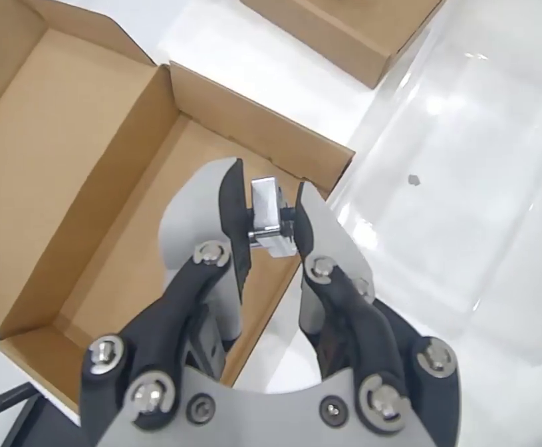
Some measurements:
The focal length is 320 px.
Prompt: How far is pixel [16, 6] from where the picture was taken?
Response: 32.1 centimetres

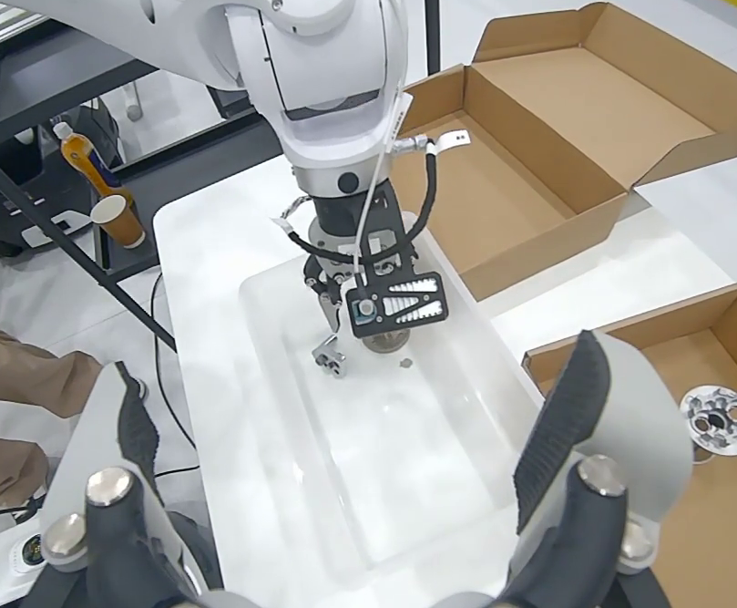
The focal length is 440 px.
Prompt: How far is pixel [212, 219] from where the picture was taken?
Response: 62.2 centimetres

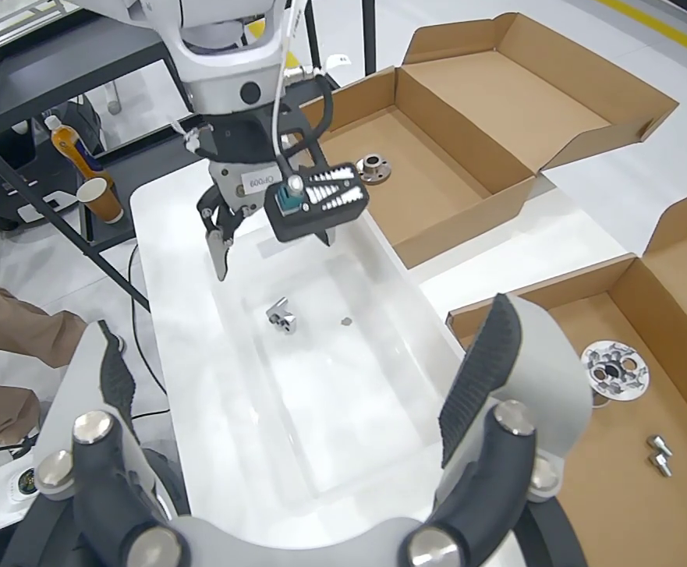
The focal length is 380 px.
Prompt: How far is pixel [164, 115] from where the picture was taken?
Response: 176.9 centimetres

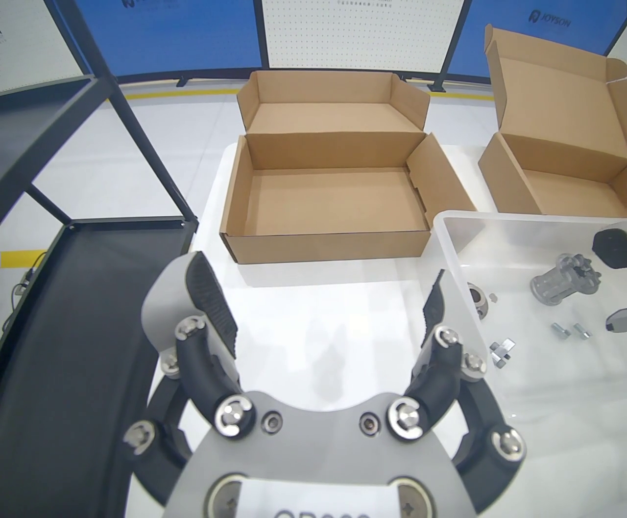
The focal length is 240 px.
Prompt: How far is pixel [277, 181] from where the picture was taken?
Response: 40.7 centimetres

